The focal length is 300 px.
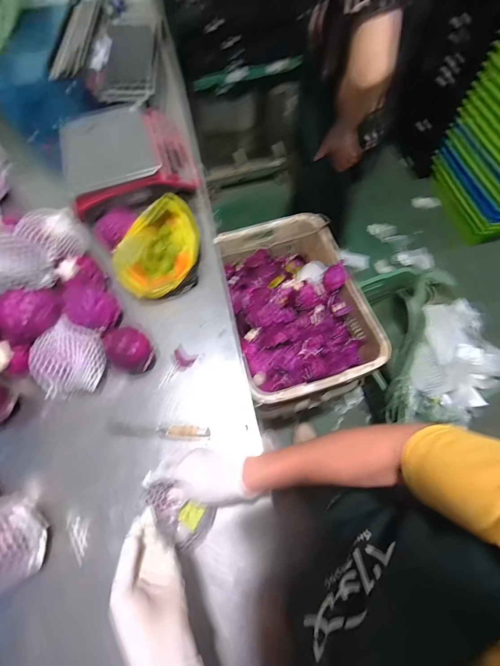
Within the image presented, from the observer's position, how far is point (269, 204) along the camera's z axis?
5.114ft

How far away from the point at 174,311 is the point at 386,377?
792mm

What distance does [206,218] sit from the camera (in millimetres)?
803

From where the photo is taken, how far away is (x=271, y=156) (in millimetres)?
1948

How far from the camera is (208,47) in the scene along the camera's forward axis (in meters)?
1.256

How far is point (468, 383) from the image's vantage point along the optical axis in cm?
105.6

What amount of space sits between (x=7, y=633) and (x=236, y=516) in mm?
372

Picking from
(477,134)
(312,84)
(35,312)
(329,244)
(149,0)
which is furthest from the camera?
(477,134)

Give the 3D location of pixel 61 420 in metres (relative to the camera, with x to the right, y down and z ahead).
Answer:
(-0.370, 0.172, 0.593)

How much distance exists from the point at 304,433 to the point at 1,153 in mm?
1388

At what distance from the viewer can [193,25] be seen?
46.82 inches

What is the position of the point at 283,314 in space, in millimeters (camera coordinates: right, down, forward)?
(98, -55, 885)

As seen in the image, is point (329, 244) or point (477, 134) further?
point (477, 134)

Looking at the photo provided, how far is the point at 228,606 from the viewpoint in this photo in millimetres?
464

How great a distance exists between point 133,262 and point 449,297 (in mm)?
1096

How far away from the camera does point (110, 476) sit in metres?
0.556

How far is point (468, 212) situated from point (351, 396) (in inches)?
55.20

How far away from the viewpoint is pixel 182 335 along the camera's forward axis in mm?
660

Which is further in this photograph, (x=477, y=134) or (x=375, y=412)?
(x=477, y=134)

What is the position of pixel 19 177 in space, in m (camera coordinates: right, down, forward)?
(-0.738, -0.499, 0.969)

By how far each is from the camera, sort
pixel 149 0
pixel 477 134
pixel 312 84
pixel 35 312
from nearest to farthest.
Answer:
pixel 35 312
pixel 312 84
pixel 149 0
pixel 477 134

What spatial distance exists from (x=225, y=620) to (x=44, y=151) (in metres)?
1.289

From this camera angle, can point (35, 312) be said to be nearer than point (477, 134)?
Yes
